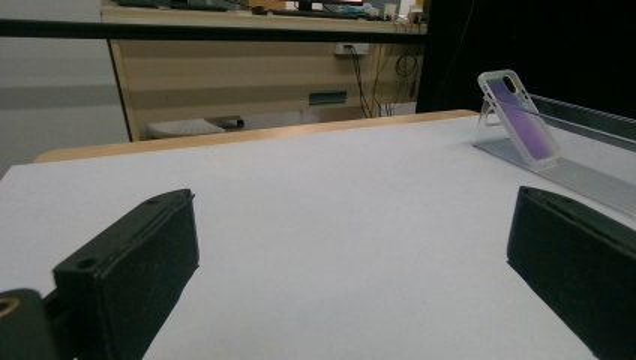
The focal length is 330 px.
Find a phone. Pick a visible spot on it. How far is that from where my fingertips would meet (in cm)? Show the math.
Where the fingertips would meet: at (346, 201), depth ≈ 11.4 cm
Phone: at (509, 99), depth ≈ 45.2 cm
Ahead = object depth - fingertip depth = 45.2 - 11.4 = 33.8 cm
Right of the fingertips ≈ 25.7 cm
Down from the fingertips ≈ -12.0 cm
Total distance = sqrt(ahead^2 + right^2 + down^2) = sqrt(33.8^2 + 25.7^2 + (-12.0)^2) = 44.1 cm
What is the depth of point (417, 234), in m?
0.282
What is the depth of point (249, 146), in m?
0.432
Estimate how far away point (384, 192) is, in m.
0.343
